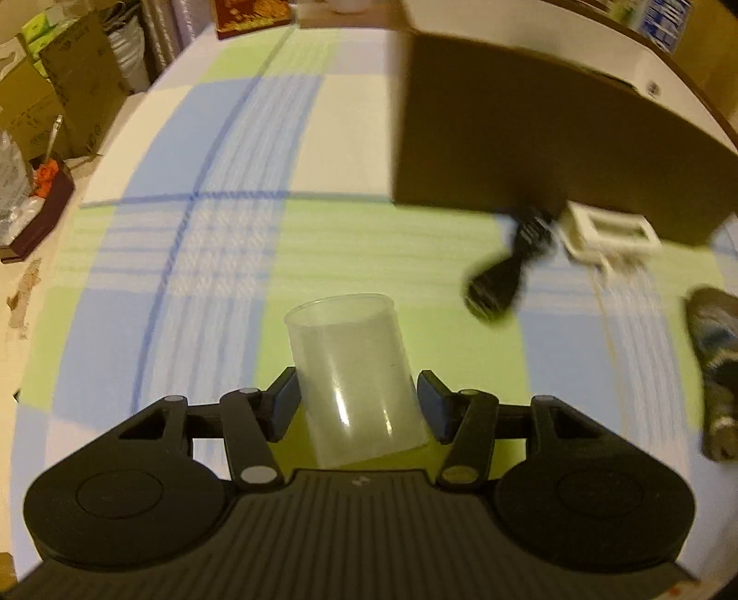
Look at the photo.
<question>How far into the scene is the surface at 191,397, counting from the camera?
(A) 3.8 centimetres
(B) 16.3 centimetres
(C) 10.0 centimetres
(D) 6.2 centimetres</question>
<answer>B</answer>
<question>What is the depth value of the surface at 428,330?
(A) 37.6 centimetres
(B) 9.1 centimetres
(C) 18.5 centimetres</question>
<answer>C</answer>
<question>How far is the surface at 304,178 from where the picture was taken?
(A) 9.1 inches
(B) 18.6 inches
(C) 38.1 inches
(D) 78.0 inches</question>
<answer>A</answer>
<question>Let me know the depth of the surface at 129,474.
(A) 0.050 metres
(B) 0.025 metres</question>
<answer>A</answer>
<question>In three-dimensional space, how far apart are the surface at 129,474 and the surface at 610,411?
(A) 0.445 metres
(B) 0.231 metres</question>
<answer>B</answer>
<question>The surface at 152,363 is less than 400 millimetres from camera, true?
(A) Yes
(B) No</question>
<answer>A</answer>
